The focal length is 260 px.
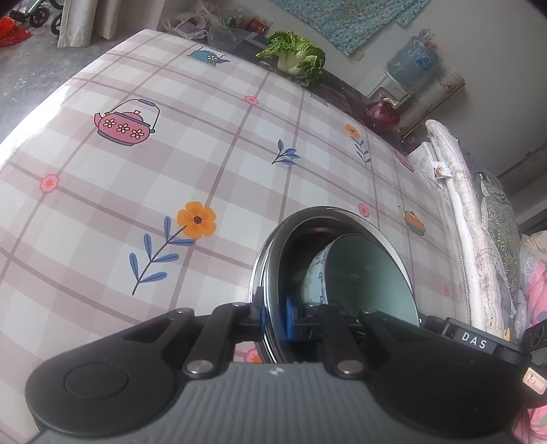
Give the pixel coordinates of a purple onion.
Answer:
(381, 114)

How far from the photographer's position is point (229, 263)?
0.705 ft

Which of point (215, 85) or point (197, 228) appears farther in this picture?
point (215, 85)

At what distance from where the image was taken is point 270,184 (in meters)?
0.28

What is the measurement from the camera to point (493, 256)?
1.578 ft

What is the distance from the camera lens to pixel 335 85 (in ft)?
2.10

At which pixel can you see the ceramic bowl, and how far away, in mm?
(369, 273), 192 mm

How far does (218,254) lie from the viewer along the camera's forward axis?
0.21m

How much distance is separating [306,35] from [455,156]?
1558 mm

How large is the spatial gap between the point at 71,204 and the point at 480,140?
2764mm

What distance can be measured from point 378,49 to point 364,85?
1.124 feet

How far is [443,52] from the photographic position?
1225mm

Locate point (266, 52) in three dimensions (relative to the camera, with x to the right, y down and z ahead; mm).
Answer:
(-19, -402, 463)

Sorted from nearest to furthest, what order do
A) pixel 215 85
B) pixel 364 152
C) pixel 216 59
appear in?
1. pixel 215 85
2. pixel 216 59
3. pixel 364 152

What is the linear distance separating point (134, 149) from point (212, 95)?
0.14 metres

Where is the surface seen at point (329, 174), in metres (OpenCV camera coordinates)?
(0.072, -0.078, 0.332)

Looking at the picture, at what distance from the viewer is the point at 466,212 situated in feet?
1.69

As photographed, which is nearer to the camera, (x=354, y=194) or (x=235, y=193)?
(x=235, y=193)

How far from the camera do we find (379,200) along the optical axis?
36.8 cm

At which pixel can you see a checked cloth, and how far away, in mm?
(205, 164), 247 mm

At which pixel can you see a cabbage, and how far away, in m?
[297, 58], 0.480 m
